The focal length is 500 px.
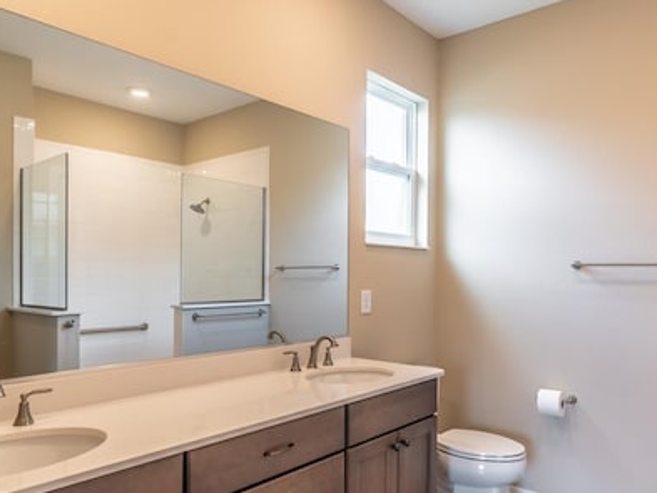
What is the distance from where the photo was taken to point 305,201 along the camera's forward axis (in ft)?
7.80

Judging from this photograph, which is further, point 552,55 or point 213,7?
point 552,55

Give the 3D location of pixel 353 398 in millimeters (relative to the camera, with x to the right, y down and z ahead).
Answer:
(93, 531, 1704)

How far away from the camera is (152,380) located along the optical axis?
5.77 ft

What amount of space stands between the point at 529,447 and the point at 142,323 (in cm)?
210

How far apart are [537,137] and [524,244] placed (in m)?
0.59

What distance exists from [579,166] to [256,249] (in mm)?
1710

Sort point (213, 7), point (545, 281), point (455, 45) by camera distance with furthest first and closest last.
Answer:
point (455, 45)
point (545, 281)
point (213, 7)

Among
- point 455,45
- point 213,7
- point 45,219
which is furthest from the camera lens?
point 455,45

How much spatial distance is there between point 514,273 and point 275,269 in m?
1.38

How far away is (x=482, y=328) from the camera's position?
285 cm

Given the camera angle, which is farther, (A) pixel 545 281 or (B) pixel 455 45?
(B) pixel 455 45

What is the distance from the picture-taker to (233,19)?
81.2 inches

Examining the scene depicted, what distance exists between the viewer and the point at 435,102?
3.11 m

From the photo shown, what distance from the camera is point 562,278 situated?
8.33 feet

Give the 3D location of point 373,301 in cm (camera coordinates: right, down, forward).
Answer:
(25, 30, 263)

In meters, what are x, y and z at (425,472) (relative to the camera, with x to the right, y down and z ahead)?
(0.41, 0.95, 2.02)

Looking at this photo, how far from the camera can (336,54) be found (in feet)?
8.19

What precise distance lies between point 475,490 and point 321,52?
2244 mm

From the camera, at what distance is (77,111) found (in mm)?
1681

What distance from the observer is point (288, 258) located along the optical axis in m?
2.29

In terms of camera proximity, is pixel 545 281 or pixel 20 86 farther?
pixel 545 281

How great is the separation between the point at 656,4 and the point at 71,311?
2820mm
